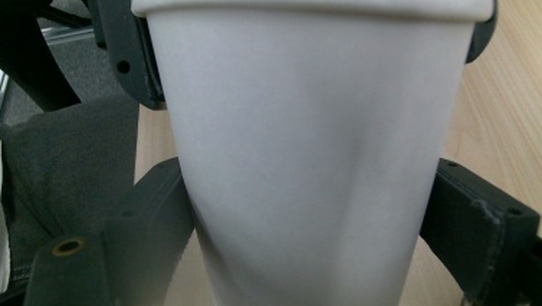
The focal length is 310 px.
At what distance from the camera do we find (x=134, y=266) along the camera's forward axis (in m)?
0.066

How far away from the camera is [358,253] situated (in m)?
0.070

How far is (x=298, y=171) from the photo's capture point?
61mm

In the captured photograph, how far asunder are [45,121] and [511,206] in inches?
15.98

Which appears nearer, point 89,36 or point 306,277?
point 306,277

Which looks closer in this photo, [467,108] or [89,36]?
[467,108]

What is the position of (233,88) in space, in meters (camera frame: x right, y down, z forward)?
(-0.007, -0.012, 0.057)

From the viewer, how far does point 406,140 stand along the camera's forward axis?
61mm

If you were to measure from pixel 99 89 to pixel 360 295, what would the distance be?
1.169m

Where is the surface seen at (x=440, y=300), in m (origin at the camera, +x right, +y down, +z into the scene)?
(0.102, 0.089, 0.185)

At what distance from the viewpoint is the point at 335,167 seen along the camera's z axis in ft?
0.198

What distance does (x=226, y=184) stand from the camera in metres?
0.067

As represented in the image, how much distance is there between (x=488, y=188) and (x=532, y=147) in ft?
0.656

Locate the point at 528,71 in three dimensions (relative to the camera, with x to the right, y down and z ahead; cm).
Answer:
(20.9, -6.7, 25.0)

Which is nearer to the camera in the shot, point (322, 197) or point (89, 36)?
point (322, 197)

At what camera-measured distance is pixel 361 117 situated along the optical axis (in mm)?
56

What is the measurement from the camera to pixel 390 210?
0.067m

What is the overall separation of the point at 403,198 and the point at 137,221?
2.24 inches

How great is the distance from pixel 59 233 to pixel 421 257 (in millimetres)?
331

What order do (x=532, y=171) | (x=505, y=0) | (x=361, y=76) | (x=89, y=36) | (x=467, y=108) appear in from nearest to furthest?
(x=361, y=76) < (x=532, y=171) < (x=467, y=108) < (x=505, y=0) < (x=89, y=36)

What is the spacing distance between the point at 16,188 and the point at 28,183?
0.42 inches

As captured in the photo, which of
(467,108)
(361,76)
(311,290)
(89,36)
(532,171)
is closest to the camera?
(361,76)

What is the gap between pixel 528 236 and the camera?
2.54 inches
